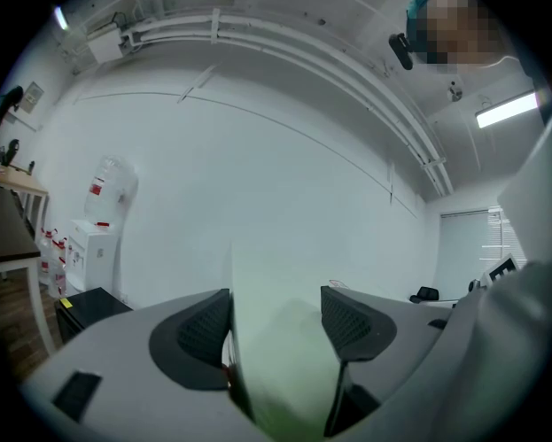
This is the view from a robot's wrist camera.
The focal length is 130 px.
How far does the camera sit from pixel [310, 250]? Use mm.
1004 millimetres from the camera.
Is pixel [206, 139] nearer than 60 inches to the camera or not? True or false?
true
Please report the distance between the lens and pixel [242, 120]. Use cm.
Its depth is about 94.9 centimetres.
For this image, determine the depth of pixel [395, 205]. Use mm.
It's about 1365 millimetres away.
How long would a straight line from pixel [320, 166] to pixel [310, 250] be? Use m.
Looks like 0.719 metres.
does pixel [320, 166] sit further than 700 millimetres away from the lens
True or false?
true
